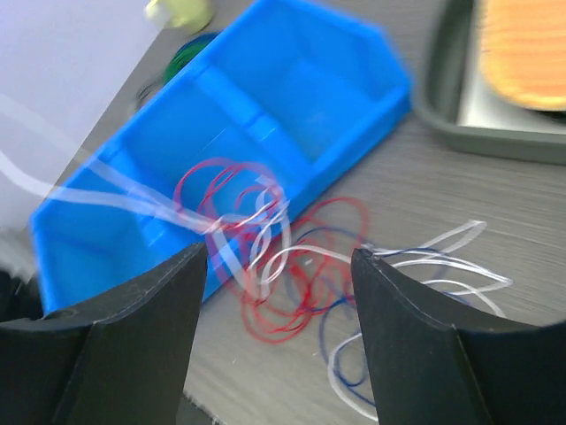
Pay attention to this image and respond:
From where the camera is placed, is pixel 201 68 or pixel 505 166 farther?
pixel 201 68

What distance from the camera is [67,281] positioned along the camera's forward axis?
415 mm

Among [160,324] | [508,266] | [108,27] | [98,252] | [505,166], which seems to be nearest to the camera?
[160,324]

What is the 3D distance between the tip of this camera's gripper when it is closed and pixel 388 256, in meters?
0.230

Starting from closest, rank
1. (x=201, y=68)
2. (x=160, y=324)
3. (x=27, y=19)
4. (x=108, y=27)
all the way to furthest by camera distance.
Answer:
(x=160, y=324)
(x=201, y=68)
(x=27, y=19)
(x=108, y=27)

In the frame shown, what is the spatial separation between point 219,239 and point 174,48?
1.584ft

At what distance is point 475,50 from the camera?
1.211 feet

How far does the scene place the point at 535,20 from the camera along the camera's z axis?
0.312 metres

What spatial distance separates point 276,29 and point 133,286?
47.9 cm

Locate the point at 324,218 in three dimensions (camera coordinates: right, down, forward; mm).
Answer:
(46, 7, 398)

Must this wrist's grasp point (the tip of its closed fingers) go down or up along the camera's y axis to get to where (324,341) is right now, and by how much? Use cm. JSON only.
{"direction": "down", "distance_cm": 11.0}

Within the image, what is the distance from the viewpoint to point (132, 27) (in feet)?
2.593

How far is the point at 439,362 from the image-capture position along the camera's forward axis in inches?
2.55

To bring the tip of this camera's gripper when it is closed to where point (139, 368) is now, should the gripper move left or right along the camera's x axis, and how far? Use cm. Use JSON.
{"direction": "left", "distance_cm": 3.1}

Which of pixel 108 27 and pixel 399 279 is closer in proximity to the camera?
pixel 399 279

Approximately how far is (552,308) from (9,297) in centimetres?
59.3

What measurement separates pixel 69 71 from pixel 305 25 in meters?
0.555

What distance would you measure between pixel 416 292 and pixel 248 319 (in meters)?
0.319

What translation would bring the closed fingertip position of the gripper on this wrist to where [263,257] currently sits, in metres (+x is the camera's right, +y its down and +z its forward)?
(-0.022, 0.035, 0.259)

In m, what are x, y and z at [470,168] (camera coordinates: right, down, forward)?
(0.190, -0.044, 0.351)

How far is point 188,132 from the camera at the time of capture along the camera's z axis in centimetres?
50.8

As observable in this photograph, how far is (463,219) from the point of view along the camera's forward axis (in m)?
0.334

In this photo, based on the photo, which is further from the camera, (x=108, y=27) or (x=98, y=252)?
(x=108, y=27)

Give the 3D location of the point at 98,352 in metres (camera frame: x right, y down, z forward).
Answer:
(-0.034, 0.026, 0.063)

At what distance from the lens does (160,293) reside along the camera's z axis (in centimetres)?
9.3

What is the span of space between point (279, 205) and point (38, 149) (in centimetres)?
61.8

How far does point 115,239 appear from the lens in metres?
0.525
